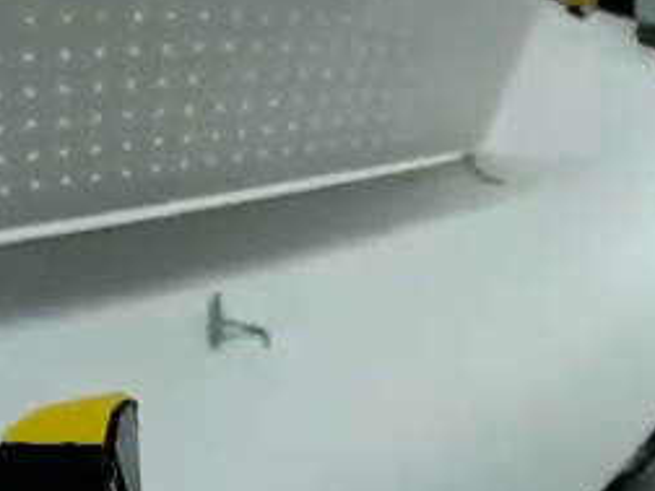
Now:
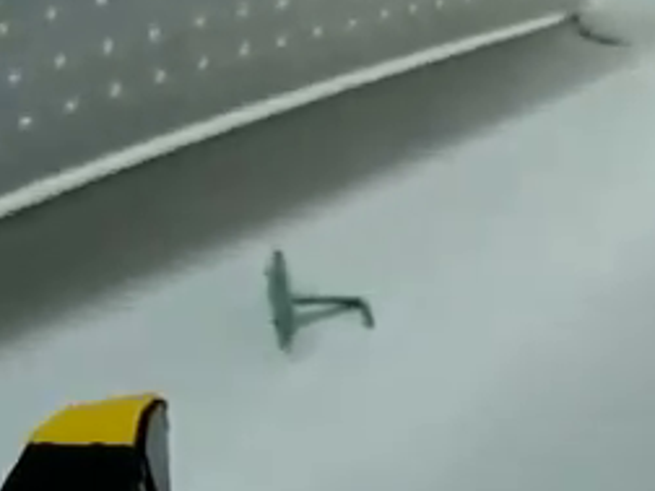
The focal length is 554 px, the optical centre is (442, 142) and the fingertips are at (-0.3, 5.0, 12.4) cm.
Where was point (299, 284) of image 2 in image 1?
[228, 314]
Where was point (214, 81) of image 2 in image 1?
[189, 175]
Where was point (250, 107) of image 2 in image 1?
[213, 197]
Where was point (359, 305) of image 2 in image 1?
[263, 333]
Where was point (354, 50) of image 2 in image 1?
[293, 162]
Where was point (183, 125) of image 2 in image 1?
[162, 201]
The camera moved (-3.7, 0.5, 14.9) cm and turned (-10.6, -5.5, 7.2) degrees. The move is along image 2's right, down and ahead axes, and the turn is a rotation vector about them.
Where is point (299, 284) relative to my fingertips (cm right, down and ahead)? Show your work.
Match in image 1: (228, 314)
Lens distortion: too large to triangulate
Estimated depth ≈ 24.2 cm
Right of the camera ≈ -6.5 cm
Down from the camera ≈ 6.5 cm
From the fingertips = (right, down, depth) - fingertips = (-6.5, 6.5, 24.2) - (-0.3, 5.0, 12.4) = (-6.2, 1.5, 11.8) cm
Between the fingers? no
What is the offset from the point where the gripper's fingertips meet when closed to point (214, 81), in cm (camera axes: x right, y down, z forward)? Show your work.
Match in image 1: (189, 175)
Lens distortion: too large to triangulate
Estimated depth ≈ 29.5 cm
Right of the camera ≈ -12.9 cm
Down from the camera ≈ -3.4 cm
From the fingertips = (right, down, depth) - fingertips = (-12.9, -3.4, 29.5) - (-0.3, 5.0, 12.4) = (-12.6, -8.4, 17.1) cm
Between the fingers? no
